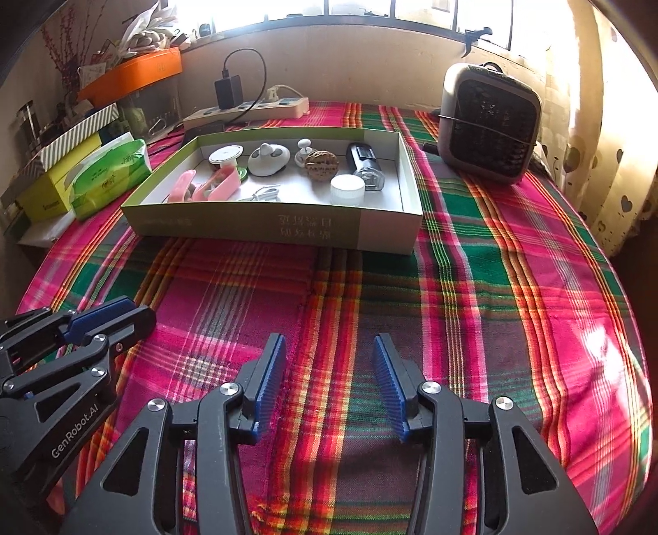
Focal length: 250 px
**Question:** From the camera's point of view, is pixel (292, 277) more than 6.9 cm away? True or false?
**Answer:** True

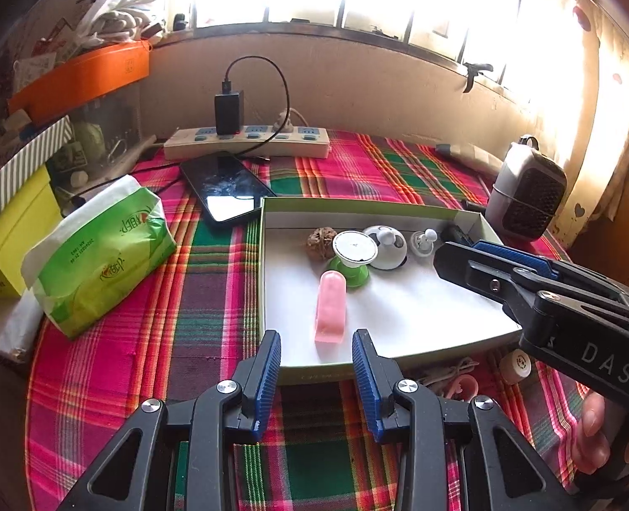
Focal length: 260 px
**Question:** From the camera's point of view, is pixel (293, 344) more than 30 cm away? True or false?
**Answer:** False

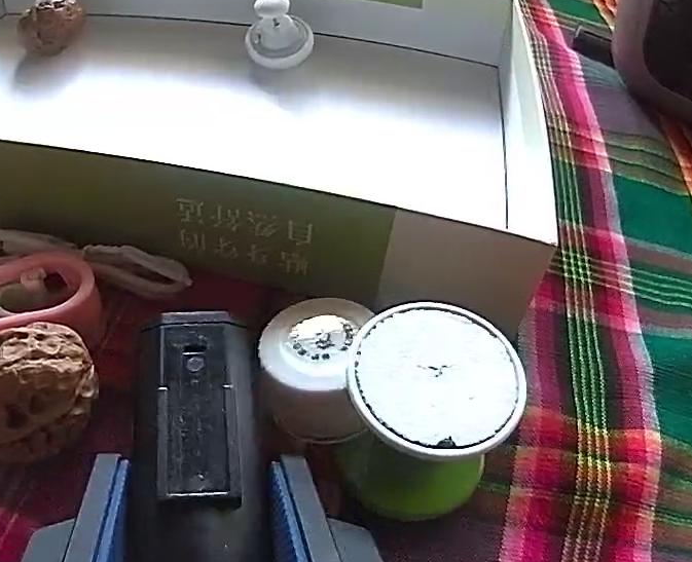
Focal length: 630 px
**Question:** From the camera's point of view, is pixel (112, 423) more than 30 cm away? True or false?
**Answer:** False

